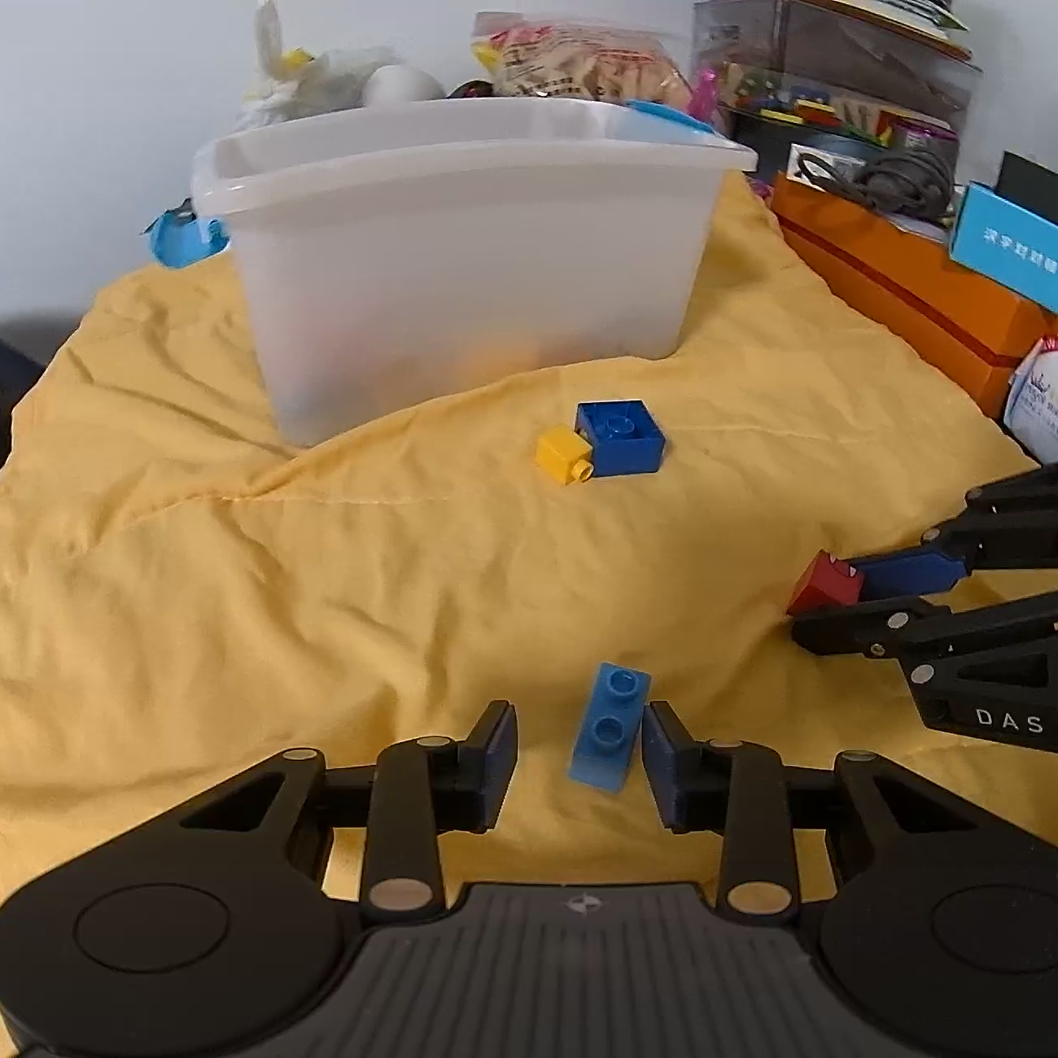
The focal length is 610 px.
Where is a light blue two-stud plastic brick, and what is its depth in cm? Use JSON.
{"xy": [608, 727], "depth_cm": 15.2}
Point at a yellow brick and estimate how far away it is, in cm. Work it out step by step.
Location: (565, 456)
Endpoints: (541, 435), (588, 477)
Span in pixels = √((588 − 541)² + (477 − 435)²) = 63 px
Actual span ≈ 2.5 cm
Depth = focal length × actual span ÷ span in pixels = 610 × 2.5 ÷ 63 = 24.2 cm
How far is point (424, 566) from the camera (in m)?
0.209
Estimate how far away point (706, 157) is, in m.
0.225
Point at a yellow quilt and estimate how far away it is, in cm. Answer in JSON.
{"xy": [254, 570], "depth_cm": 19.4}
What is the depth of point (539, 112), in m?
0.308
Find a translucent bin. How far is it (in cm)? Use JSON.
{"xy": [465, 269], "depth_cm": 22.9}
